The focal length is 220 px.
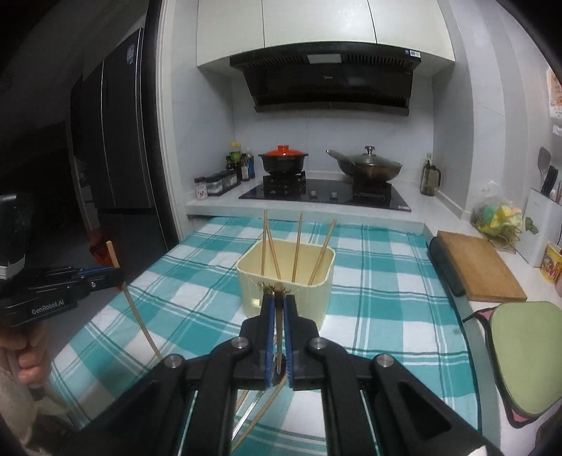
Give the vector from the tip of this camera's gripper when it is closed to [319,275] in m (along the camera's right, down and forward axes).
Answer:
(0.082, 0.030, 0.292)

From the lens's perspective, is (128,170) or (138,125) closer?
(138,125)

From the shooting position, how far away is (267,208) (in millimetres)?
818

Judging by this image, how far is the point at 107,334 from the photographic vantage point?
34.6cm

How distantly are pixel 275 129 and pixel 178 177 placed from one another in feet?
2.211

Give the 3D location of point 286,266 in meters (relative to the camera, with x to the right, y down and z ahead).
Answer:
(0.018, 0.051, 0.459)

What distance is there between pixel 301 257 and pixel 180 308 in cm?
29.5

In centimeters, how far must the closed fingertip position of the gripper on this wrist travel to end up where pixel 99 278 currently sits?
16.8

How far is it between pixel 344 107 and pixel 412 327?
108.9 centimetres

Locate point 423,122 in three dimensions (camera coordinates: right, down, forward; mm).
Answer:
(831, -690, 881)

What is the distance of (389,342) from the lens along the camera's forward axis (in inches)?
12.92

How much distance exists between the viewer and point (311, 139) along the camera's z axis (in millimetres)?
1167

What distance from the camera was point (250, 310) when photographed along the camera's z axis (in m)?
0.399

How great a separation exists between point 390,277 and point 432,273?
0.488 feet

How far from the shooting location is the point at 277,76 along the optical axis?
0.868m

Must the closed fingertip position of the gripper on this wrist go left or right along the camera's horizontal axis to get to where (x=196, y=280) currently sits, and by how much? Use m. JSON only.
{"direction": "left", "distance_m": 0.214}

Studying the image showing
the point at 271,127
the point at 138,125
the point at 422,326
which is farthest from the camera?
the point at 271,127

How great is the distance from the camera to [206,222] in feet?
3.181

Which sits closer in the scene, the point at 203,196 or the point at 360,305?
the point at 360,305

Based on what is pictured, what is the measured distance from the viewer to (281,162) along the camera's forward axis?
0.955 metres

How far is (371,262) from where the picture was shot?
0.555 meters

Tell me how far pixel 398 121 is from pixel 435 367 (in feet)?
3.957

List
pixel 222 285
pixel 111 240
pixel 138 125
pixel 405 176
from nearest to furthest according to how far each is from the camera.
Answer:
1. pixel 222 285
2. pixel 138 125
3. pixel 405 176
4. pixel 111 240

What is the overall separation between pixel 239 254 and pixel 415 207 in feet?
2.403

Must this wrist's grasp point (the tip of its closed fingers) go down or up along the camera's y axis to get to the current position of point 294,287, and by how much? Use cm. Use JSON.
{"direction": "down", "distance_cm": 3.2}

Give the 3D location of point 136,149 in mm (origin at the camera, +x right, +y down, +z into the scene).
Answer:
(-692, -455, 820)

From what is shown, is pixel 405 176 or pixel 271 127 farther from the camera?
pixel 271 127
